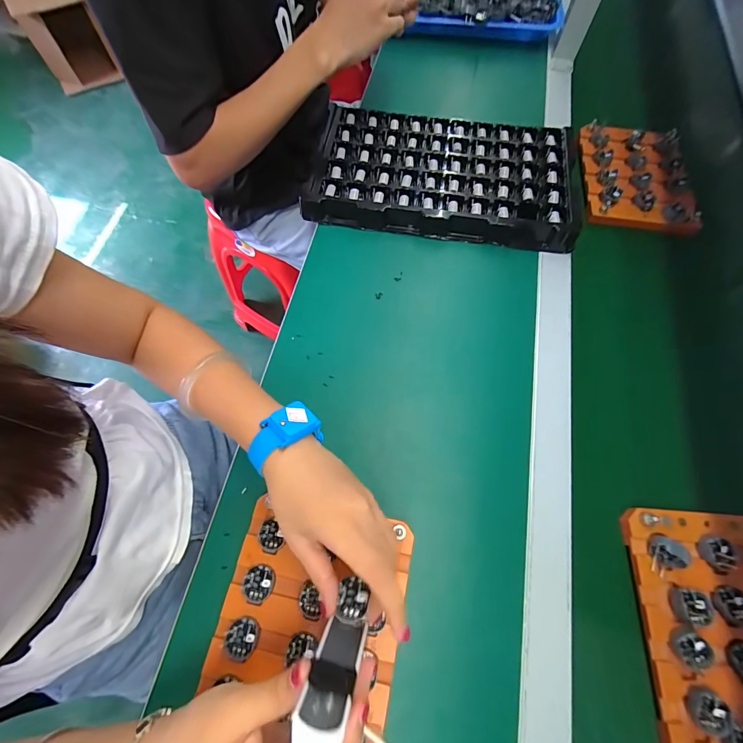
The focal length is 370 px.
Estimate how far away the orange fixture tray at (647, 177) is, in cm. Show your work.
Edges: (584, 193), (693, 193)
True size: about 16.0 cm
Size in the image = 693 - 584 = 109 px
Depth = focal length * true size / size in the image = 370 * 16.0 / 109 = 54.3 cm
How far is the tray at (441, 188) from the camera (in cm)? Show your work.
Edges: (305, 189), (582, 218)
True size: about 39.4 cm
Size in the image = sqrt((582 - 305)^2 + (218 - 189)^2) = 279 px
Depth = focal length * true size / size in the image = 370 * 39.4 / 279 = 52.3 cm
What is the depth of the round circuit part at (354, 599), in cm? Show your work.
Edges: (352, 575), (352, 623)
True size: about 3.4 cm
Size in the image = 623 - 575 = 48 px
Depth = focal length * true size / size in the image = 370 * 3.4 / 48 = 26.2 cm
